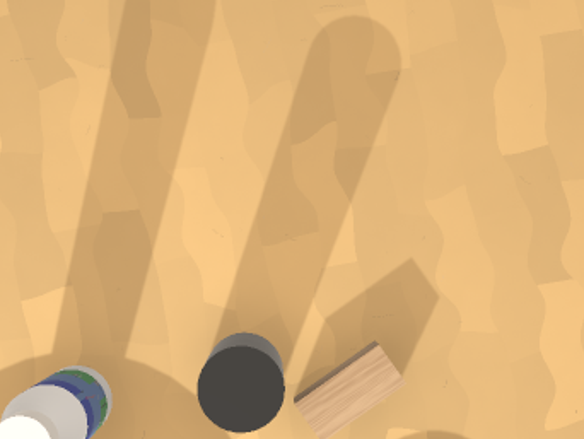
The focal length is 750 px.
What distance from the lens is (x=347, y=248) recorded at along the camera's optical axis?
469 mm

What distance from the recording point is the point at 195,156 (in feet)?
1.53

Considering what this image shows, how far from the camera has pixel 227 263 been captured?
1.530 ft

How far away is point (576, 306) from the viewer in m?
0.47

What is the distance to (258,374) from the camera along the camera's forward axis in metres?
0.40

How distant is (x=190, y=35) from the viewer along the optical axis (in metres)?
0.47

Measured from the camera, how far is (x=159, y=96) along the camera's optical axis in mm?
468

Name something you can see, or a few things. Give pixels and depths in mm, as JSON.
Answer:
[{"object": "block", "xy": [349, 392], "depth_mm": 448}, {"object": "cylinder", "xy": [241, 383], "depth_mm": 404}, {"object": "bottle", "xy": [50, 421], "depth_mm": 365}]

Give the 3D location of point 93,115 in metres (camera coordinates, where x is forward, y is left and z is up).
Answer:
(0.467, 0.123, 0.064)

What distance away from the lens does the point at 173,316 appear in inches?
18.29
